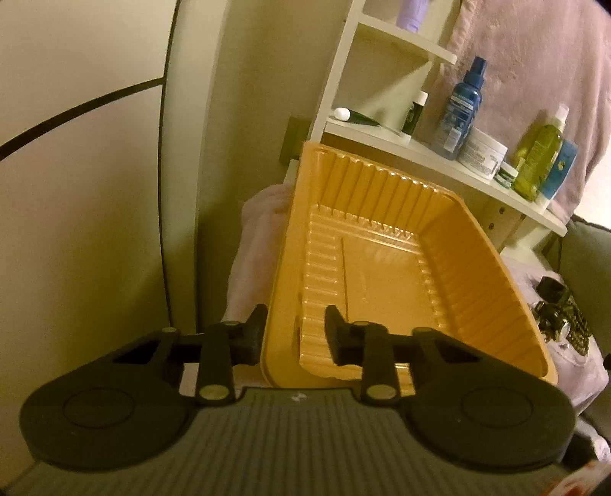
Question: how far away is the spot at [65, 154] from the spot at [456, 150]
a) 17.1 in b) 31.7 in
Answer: a) 17.1 in

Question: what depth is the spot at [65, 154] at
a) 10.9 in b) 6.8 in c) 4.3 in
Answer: b) 6.8 in

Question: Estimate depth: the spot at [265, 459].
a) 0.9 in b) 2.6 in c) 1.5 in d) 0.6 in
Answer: c) 1.5 in

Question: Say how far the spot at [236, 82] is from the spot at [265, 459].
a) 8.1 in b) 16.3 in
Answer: b) 16.3 in

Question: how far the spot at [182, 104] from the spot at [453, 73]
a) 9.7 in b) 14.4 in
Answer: b) 14.4 in

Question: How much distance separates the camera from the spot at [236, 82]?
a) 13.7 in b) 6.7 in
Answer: a) 13.7 in

